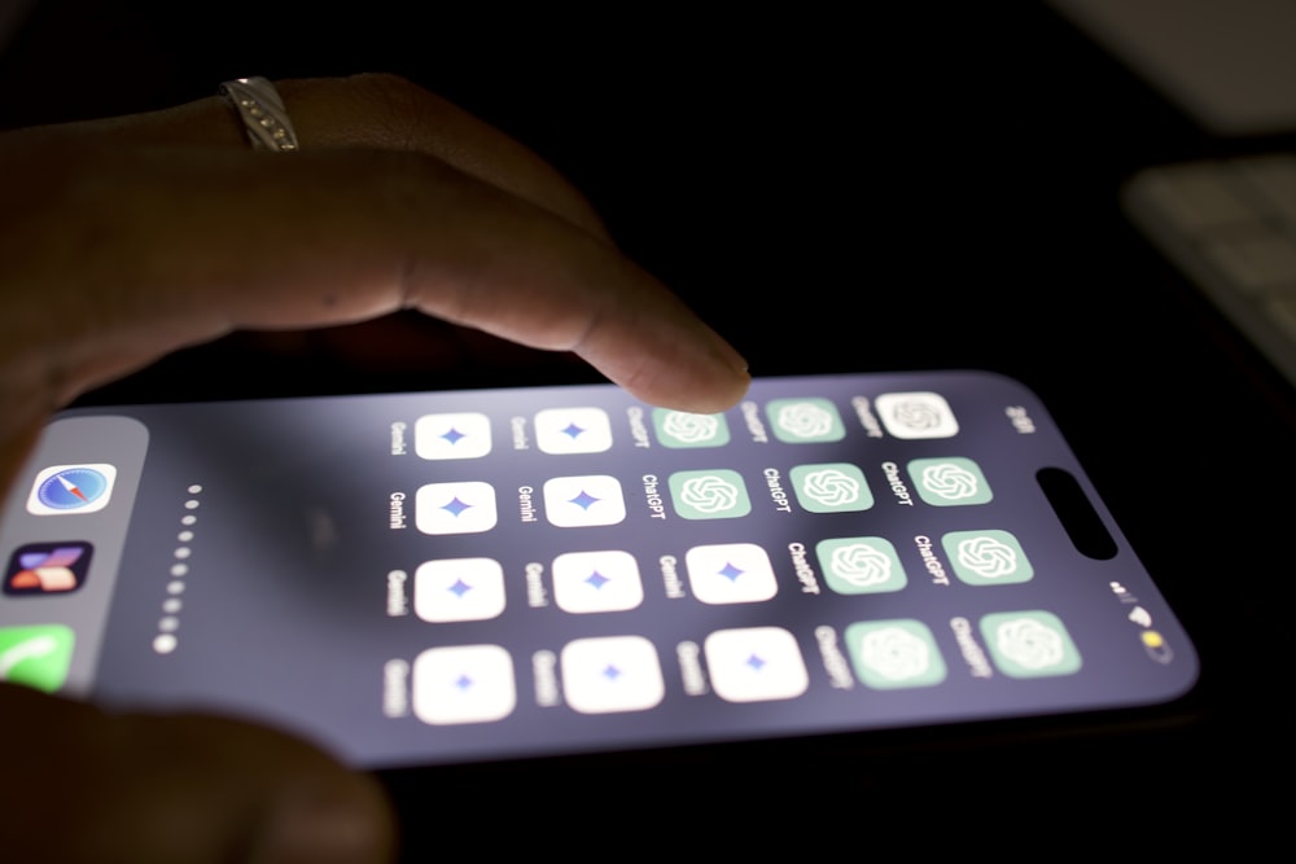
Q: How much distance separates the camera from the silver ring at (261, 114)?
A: 21.3 cm
